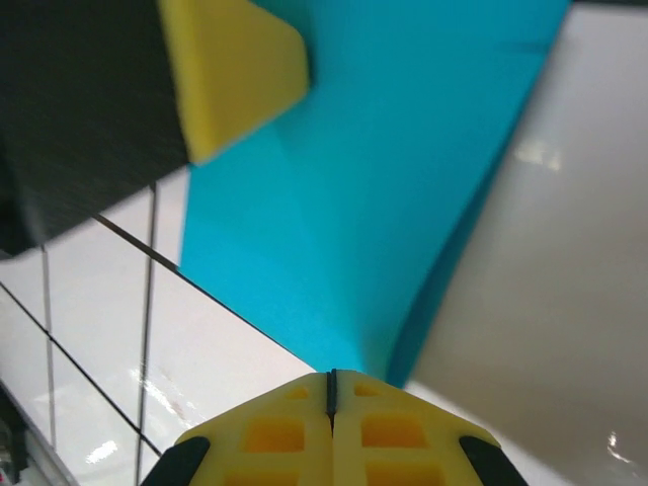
### depth of the spot at pixel (133,446)
(in millimeters)
approx. 205 millimetres

### Would you say the paper near (385,203) is behind the spot at pixel (575,58), depth-wise, from the camera's view?
yes

### Say whether the spot at pixel (415,154) is located less than 59 millimetres from the camera that shot this.
no

### Along the viewing direction, how far away is the spot at pixel (150,166)? (in millimeters)
approx. 75 millimetres

### I want to know how far the spot at pixel (74,213) is from the camera. (in millimeters)
approx. 73 millimetres

### For this image, is the spot at pixel (410,361) less than 200 millimetres away from the camera?
yes

### The spot at pixel (584,215) — depth? (in millimeters)
approx. 74 millimetres

